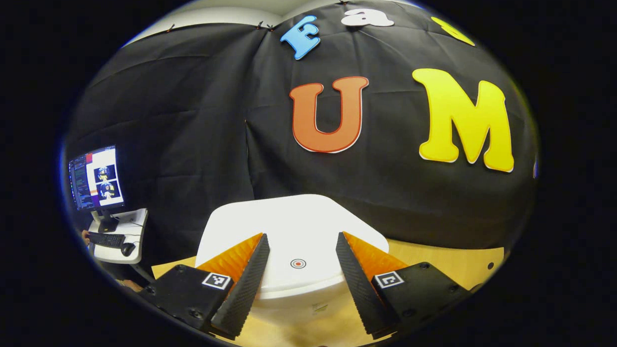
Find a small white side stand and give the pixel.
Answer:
(136,226)

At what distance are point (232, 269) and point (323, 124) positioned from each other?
1.581 feet

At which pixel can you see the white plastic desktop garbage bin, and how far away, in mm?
[288, 231], 171 mm

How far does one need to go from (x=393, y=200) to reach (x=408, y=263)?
23.2 cm

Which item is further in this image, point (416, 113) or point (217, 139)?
point (217, 139)

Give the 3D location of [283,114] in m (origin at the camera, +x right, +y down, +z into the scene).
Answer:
(-0.098, -0.264, 0.577)

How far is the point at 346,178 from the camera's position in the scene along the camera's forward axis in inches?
18.12

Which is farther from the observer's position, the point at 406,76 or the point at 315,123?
the point at 315,123

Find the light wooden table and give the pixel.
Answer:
(437,263)

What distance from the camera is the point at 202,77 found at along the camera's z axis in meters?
0.491

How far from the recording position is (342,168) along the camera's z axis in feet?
1.519

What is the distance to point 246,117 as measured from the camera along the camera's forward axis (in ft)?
2.220

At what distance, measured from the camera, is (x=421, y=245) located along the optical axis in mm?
379

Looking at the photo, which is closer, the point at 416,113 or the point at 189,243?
the point at 416,113

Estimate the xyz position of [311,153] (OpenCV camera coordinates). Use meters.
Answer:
(0.010, -0.074, 0.521)

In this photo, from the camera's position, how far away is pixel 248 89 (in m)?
0.636

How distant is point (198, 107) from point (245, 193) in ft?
1.774

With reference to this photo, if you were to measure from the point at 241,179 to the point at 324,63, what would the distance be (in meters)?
0.690

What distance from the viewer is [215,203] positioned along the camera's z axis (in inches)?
27.56

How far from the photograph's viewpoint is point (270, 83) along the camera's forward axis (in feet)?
1.926

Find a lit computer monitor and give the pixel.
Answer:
(97, 177)
